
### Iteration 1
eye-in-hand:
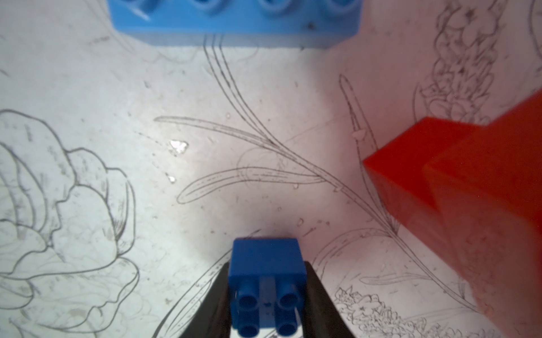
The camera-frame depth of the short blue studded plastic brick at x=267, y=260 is 8 centimeters.

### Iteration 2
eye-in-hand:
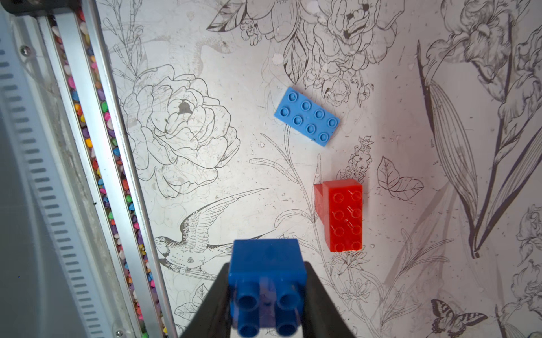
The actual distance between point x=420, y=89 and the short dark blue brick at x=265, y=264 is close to 25 centimeters.
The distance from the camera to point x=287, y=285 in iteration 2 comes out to 8 centimeters.
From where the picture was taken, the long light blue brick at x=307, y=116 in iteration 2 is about 20 centimeters away.
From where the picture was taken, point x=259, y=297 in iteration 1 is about 8 centimeters away.
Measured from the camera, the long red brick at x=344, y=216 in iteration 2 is 18 centimeters away.
